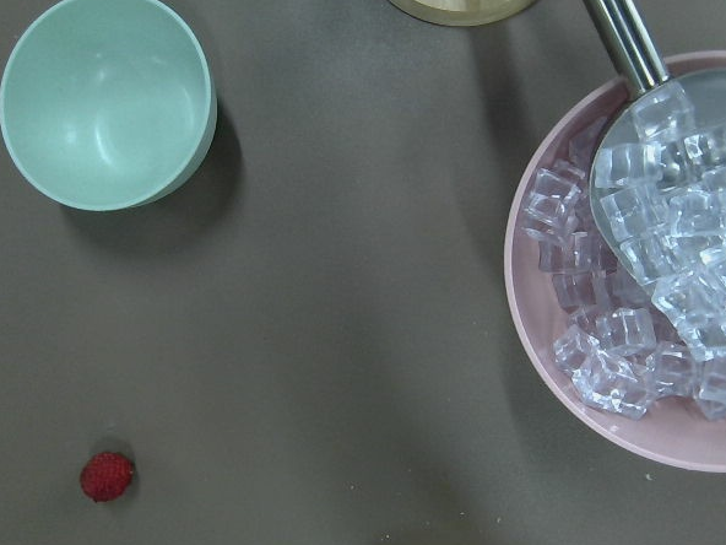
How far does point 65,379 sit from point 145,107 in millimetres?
198

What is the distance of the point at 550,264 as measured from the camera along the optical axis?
1.114ft

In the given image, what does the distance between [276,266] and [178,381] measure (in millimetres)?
104

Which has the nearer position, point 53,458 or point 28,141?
point 28,141

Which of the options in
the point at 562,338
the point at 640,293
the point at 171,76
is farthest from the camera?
the point at 171,76

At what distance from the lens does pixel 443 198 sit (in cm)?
37.4

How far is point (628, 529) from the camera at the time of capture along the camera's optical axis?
14.02 inches

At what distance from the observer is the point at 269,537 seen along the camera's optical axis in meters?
0.381

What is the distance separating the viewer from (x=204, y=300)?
39.1 cm

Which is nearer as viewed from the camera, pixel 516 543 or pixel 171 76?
pixel 516 543

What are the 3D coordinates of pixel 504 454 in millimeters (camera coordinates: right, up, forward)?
(92, -118, 365)

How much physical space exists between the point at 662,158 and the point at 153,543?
1.292 feet

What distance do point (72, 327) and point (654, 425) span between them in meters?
0.375

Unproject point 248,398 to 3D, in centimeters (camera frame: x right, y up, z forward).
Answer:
(-7.8, -8.5, 38.5)

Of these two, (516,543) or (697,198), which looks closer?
(697,198)

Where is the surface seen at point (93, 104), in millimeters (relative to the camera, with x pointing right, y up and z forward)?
(-184, 114, 390)

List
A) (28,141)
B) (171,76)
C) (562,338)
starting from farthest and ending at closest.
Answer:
(171,76)
(28,141)
(562,338)

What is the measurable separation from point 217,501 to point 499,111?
1.057 feet

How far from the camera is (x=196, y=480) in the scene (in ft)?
1.272

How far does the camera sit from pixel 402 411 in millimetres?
373

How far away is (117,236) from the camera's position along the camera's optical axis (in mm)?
399

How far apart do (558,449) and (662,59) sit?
0.237 metres

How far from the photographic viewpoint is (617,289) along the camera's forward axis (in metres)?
0.310
